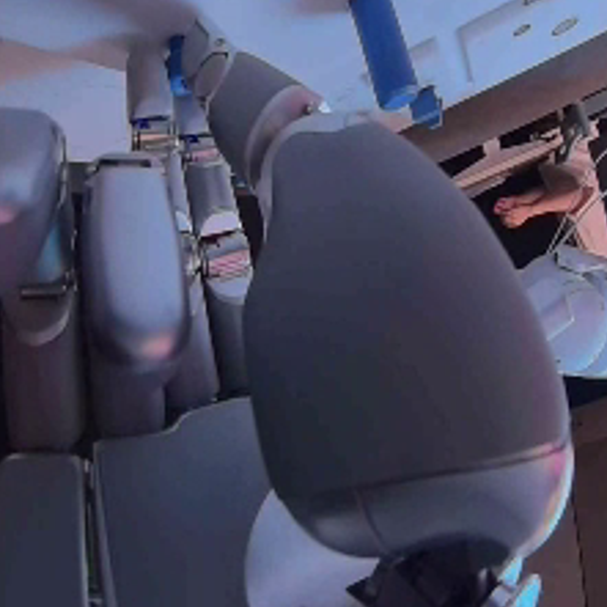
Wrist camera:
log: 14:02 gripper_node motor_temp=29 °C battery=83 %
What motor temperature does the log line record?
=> The log line records a motor temperature of 29 °C.
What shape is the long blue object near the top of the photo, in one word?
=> Cylindrical
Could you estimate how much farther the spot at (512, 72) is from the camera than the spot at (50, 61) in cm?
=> 17.0
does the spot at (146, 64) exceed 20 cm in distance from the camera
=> No
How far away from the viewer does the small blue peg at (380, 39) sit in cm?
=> 10.8
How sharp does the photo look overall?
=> Rather soft and blurry
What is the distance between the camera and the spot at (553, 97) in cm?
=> 45.9
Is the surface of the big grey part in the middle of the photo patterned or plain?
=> Plain, with no pattern
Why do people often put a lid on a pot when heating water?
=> A lid keeps the heat in, so the water boils sooner.
